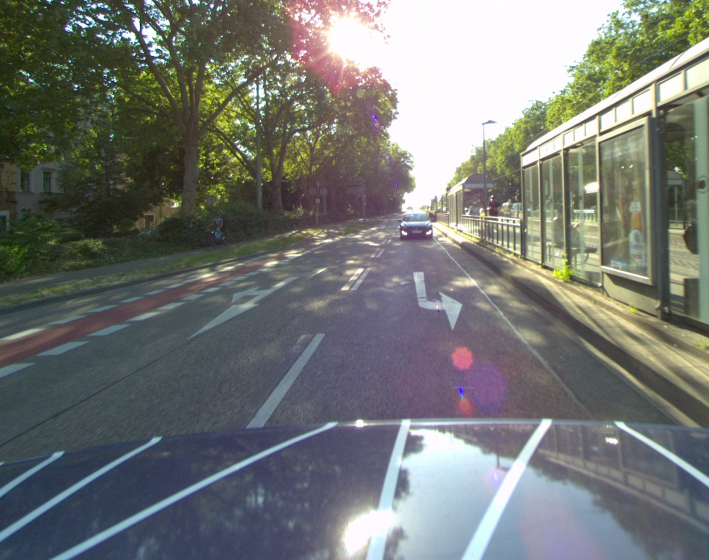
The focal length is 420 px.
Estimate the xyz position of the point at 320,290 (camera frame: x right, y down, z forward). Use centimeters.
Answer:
(-66, 18, 929)

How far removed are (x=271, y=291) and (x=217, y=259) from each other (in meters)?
7.19

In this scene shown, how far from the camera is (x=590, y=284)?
278 inches

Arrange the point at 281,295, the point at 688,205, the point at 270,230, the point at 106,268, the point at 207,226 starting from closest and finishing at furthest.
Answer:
the point at 688,205 < the point at 281,295 < the point at 106,268 < the point at 207,226 < the point at 270,230

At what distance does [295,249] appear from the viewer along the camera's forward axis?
20.0m

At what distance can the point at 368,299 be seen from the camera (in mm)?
8034

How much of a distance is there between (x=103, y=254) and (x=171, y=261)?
2.04m

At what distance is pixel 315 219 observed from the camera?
1569 inches

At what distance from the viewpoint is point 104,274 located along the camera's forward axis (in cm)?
1337

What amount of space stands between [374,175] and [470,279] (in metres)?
52.3

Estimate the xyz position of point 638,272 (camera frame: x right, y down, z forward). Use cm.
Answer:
(329, -7, 446)

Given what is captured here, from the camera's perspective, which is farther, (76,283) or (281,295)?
(76,283)

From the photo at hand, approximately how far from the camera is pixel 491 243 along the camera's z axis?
13314mm

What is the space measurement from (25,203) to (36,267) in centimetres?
3517

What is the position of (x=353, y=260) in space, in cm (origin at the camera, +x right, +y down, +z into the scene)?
(6, -72, 1443)

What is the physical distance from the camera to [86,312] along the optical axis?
28.6ft

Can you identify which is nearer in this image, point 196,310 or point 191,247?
point 196,310

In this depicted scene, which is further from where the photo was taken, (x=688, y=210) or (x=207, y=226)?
(x=207, y=226)

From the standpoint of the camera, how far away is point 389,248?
59.5ft

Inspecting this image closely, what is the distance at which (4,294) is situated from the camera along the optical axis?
10.6 metres

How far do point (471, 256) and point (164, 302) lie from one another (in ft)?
28.2

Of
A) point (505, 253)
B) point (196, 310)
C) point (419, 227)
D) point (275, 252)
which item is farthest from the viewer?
point (419, 227)

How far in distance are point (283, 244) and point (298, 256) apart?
17.3 feet
